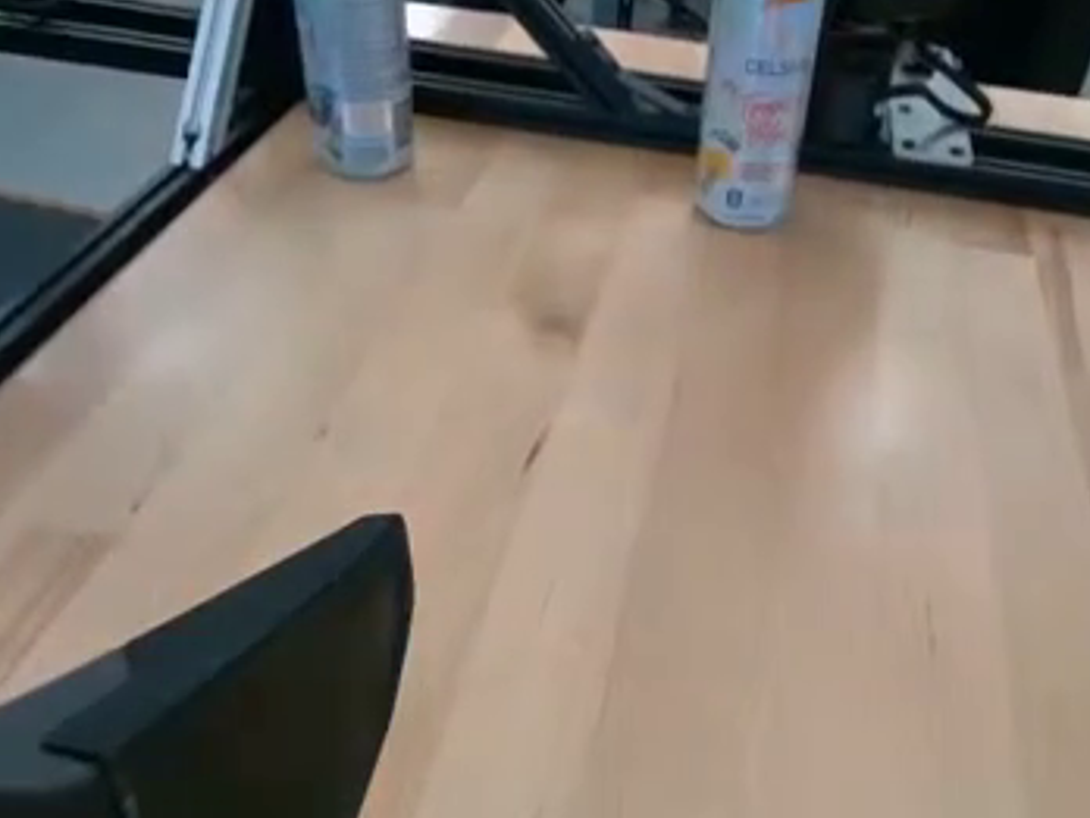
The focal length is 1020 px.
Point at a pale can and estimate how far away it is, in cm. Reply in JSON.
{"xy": [756, 83], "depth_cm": 53.0}
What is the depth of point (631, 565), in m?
0.390
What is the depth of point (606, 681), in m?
0.350
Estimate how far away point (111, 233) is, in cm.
52.0
